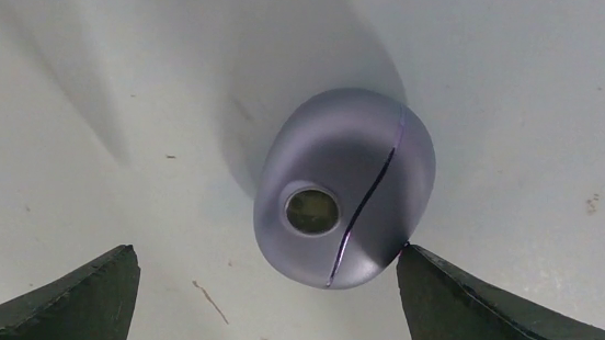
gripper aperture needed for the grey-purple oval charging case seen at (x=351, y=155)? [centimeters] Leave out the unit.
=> 4.8
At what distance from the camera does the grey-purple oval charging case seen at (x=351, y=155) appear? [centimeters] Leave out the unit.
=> 12.8
